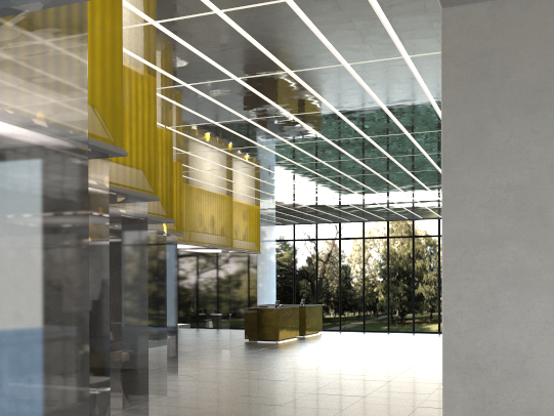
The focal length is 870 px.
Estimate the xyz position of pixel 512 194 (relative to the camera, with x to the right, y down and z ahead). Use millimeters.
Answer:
(2281, -103, 10049)

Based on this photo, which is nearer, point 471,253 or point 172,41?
point 471,253

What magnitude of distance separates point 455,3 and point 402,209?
108ft

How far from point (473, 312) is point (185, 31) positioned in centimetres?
526

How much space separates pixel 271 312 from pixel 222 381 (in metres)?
17.0

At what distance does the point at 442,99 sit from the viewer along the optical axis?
10294 millimetres

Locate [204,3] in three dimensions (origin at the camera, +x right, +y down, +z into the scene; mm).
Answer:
(-899, -2499, 11206)

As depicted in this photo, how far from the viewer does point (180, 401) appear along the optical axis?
60.8 feet

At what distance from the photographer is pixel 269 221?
48711 millimetres

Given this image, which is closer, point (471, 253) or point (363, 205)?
point (471, 253)

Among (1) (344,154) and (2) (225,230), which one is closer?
(1) (344,154)

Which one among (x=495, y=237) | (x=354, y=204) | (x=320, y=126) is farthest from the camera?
(x=354, y=204)

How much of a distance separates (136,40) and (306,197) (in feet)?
78.7

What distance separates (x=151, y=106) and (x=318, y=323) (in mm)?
33802

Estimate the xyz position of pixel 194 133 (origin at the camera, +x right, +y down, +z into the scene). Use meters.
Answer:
(-1.85, -1.69, 20.36)

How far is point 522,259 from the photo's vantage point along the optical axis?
32.7ft

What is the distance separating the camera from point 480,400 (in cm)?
993

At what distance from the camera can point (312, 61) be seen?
47.7ft

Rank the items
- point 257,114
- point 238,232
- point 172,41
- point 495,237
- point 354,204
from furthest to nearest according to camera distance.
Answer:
point 354,204, point 238,232, point 257,114, point 172,41, point 495,237

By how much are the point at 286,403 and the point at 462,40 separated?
1038 centimetres

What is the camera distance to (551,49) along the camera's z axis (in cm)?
1008

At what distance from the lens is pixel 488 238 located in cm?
1006

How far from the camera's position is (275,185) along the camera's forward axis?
3182 cm
